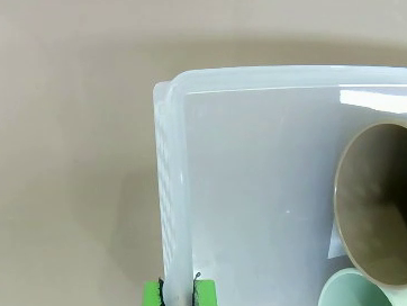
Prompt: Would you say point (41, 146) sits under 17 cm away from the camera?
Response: no

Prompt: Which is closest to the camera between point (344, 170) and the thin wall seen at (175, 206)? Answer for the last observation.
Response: the thin wall seen at (175, 206)

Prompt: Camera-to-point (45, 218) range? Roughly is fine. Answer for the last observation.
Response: 26 cm

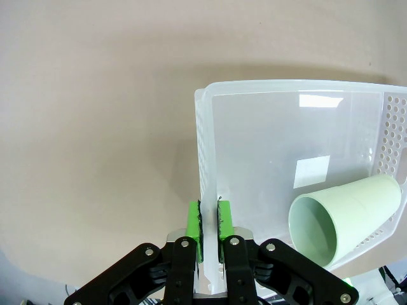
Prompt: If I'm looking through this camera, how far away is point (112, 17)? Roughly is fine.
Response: 21 cm

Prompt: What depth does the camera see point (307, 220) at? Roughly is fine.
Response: 24 cm

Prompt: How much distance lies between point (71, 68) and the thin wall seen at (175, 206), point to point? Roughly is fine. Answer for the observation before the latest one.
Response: 13 cm

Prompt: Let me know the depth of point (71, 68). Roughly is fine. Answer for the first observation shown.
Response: 24 cm

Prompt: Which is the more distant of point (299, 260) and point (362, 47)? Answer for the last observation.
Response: point (362, 47)

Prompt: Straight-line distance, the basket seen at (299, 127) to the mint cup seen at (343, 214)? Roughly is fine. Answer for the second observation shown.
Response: 10 cm

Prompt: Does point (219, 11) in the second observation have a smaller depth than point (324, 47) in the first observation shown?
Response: yes

